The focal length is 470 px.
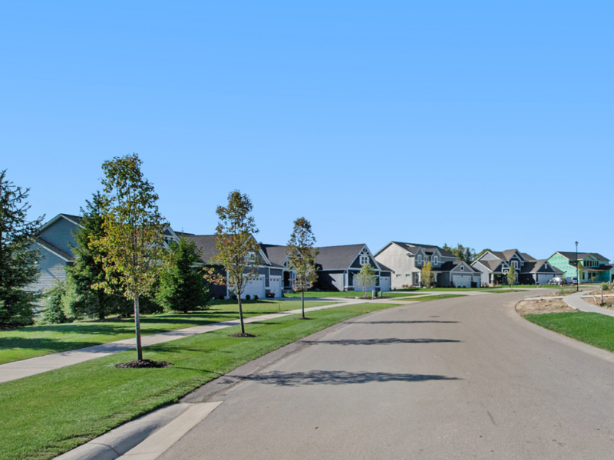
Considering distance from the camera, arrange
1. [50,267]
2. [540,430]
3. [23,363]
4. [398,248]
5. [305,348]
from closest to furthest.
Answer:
[540,430]
[23,363]
[305,348]
[50,267]
[398,248]

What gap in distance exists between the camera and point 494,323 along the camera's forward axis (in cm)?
2202

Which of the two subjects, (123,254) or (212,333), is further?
(212,333)

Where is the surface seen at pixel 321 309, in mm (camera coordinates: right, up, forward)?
(996, -5572, 32781)

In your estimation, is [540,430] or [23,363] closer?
[540,430]

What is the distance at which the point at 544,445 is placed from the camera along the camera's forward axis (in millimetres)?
5895

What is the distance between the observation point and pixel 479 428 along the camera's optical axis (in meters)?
6.54

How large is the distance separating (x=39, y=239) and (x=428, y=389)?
84.6ft

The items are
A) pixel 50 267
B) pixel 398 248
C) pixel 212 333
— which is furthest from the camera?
pixel 398 248

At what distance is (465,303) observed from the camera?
3744 centimetres

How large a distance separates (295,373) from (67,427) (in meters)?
5.29

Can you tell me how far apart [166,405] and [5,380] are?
422 cm

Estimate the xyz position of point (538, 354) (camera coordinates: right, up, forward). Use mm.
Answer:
(6526, -3517, 13180)

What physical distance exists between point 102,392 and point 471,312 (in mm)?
24662

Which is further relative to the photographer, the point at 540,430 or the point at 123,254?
the point at 123,254

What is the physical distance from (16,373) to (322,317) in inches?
680

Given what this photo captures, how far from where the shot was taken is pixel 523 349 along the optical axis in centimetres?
1402

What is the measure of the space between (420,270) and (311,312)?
4956 cm

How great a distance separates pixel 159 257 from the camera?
41.3ft

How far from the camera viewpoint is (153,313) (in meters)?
30.4

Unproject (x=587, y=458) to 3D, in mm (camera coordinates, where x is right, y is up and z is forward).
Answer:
(3273, -2664, 5453)

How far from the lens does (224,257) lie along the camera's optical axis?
18.2 metres

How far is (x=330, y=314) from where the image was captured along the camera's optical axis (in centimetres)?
2838
